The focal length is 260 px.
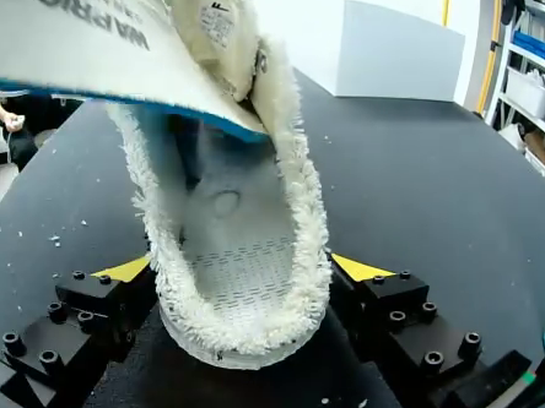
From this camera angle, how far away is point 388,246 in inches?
5.84

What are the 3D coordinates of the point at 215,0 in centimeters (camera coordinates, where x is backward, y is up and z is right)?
(-11.4, 11.8, -3.1)

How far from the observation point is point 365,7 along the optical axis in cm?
25.0

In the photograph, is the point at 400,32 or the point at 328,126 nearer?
the point at 328,126

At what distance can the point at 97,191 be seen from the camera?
0.164 m

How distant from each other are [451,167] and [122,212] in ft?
0.969

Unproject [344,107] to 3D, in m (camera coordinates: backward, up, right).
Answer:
(-0.307, 0.121, 0.095)

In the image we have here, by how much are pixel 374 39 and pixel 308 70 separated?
5.31 inches

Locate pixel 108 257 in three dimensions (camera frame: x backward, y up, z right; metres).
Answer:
(-0.126, -0.034, -0.092)

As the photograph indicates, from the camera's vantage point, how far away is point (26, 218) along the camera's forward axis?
0.433 ft

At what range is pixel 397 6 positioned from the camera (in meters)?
1.143

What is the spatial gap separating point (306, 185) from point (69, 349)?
3.74 inches

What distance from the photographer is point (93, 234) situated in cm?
13.6

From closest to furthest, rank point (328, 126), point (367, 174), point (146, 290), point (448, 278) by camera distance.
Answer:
point (146, 290) < point (448, 278) < point (367, 174) < point (328, 126)

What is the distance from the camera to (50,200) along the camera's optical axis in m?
0.151

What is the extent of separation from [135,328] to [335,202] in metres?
0.142

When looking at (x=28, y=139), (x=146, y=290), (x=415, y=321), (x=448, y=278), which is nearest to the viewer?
(x=415, y=321)

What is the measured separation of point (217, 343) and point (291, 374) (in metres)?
0.044

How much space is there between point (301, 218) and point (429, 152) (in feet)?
0.724

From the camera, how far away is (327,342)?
0.106 m

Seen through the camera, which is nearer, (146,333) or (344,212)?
(146,333)

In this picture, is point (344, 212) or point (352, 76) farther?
point (352, 76)

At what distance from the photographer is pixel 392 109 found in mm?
318
